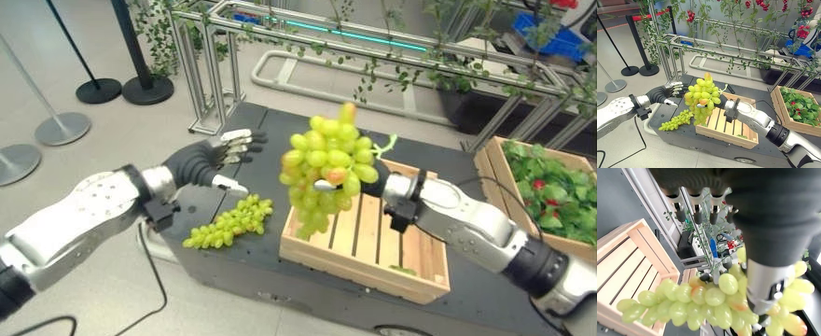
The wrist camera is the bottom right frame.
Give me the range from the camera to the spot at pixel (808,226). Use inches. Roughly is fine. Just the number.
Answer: 2
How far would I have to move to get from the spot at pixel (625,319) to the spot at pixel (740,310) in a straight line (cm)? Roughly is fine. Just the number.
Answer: 16
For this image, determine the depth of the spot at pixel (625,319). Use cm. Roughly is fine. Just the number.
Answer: 16
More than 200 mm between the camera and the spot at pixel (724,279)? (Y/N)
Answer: N
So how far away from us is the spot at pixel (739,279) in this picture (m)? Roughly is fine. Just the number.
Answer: 0.13
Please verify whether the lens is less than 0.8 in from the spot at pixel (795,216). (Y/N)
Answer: N
